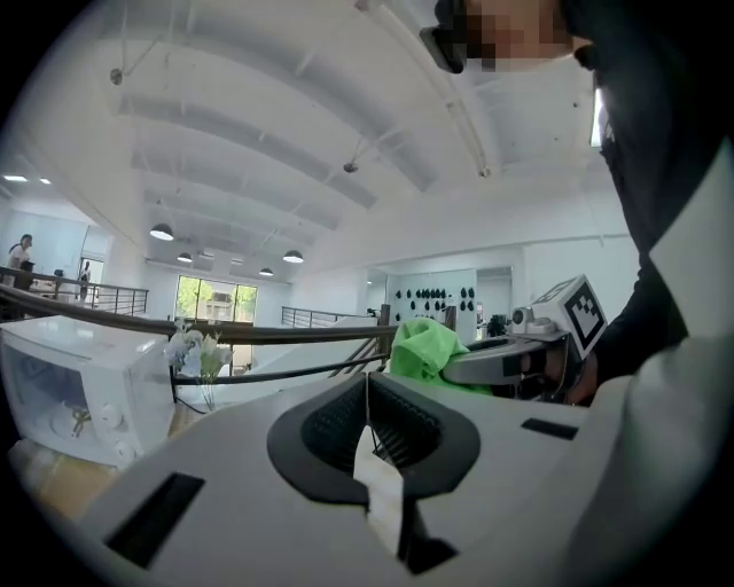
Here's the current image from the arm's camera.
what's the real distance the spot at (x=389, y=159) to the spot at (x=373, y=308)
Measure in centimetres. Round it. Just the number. 409
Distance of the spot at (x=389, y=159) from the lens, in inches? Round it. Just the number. 93
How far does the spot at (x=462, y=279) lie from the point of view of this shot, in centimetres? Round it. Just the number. 414
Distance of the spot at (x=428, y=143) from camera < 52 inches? No
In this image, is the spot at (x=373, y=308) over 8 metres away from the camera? No
